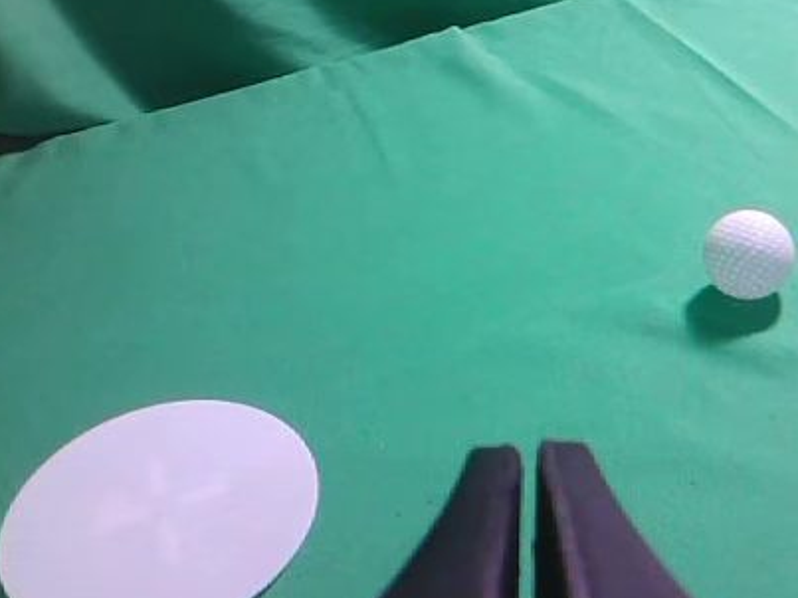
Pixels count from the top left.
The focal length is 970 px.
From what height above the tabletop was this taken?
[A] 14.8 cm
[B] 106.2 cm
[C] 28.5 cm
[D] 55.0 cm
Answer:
[C] 28.5 cm
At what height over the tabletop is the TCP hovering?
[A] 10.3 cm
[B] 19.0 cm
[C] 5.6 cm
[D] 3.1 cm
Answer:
[B] 19.0 cm
